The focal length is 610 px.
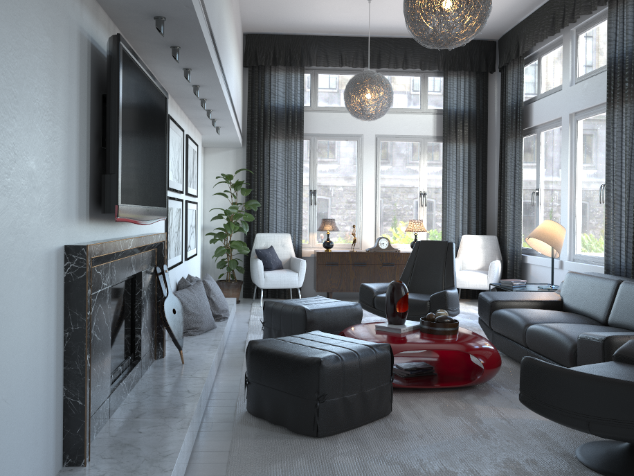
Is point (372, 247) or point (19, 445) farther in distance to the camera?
point (372, 247)

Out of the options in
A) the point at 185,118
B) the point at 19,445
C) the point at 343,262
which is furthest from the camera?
the point at 343,262

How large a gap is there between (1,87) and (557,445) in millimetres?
2623

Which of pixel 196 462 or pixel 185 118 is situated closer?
pixel 196 462

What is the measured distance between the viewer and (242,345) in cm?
489

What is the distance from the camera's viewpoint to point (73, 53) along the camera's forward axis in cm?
215

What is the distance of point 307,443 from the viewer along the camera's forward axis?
2.79 m

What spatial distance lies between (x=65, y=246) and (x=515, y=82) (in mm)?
6324

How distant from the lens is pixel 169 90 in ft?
13.7

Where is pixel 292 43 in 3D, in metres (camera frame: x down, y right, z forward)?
(-2.41, -0.30, 7.54)

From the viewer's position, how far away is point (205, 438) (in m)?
2.85

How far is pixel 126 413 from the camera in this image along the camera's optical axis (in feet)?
8.88

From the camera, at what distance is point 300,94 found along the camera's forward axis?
7610 millimetres

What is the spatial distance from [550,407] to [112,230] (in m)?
2.00

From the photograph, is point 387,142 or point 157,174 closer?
point 157,174

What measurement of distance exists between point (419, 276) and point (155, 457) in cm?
378

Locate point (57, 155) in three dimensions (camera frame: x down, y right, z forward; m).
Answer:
(-0.27, -0.86, 2.01)

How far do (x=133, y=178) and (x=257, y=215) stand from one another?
16.4 ft

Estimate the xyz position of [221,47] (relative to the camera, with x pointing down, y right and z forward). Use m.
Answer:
(-1.25, -0.63, 3.99)

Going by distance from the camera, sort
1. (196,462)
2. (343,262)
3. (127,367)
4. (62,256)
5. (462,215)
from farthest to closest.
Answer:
(462,215), (343,262), (127,367), (196,462), (62,256)

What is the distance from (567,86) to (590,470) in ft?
15.3

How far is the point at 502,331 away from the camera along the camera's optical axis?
14.8 feet

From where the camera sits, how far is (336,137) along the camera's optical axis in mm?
7787
